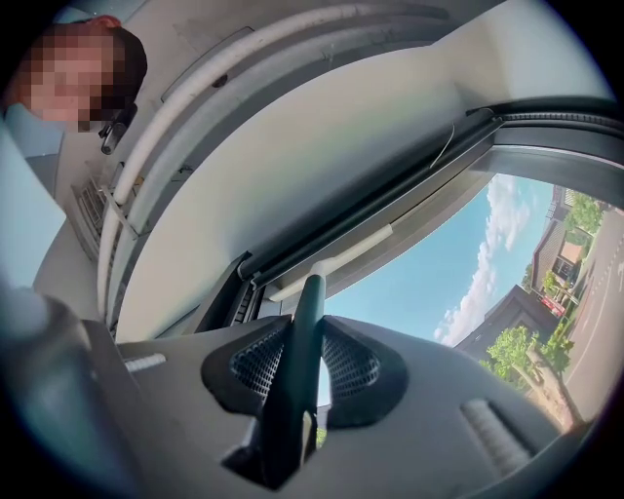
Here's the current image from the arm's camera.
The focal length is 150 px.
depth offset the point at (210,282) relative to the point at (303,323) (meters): 0.314
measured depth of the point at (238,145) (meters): 0.272
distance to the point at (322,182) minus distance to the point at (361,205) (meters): 0.095
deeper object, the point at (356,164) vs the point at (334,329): point at (356,164)
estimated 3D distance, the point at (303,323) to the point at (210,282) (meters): 0.447
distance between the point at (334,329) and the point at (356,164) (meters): 0.335
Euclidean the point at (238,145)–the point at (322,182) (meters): 0.207
